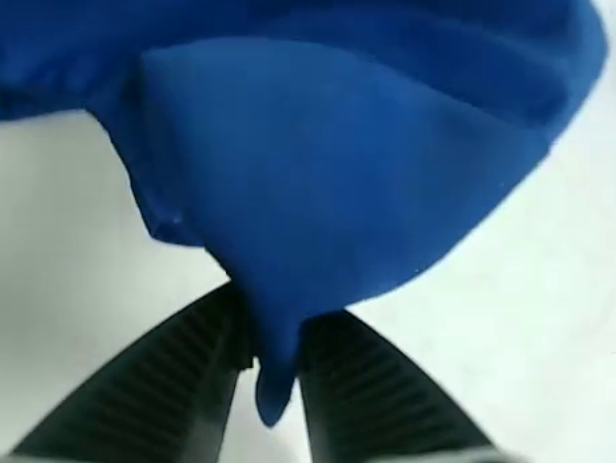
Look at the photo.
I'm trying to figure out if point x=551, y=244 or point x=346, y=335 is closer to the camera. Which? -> point x=346, y=335
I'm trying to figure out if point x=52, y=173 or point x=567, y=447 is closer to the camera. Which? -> point x=52, y=173
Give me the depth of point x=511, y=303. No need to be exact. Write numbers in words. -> twenty-five centimetres
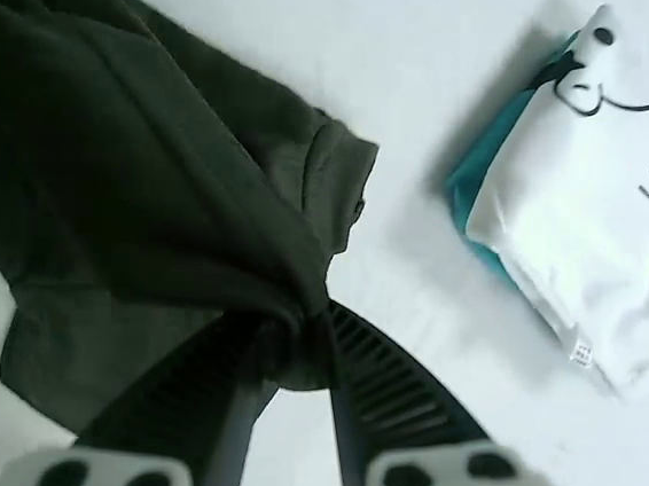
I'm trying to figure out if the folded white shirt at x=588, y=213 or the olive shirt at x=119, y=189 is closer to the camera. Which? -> the olive shirt
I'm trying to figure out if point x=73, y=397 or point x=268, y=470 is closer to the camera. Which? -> point x=73, y=397
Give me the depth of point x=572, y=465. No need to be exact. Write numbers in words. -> thirty-three centimetres
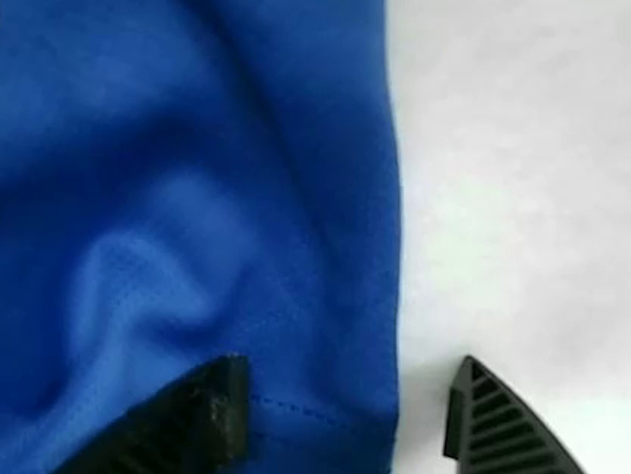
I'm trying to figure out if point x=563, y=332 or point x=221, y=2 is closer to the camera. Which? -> point x=221, y=2
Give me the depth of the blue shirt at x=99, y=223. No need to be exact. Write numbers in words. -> eleven centimetres
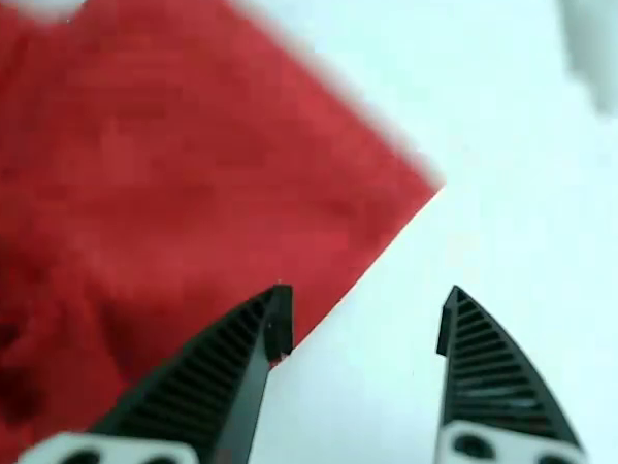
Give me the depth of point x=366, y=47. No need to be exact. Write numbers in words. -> thirteen centimetres
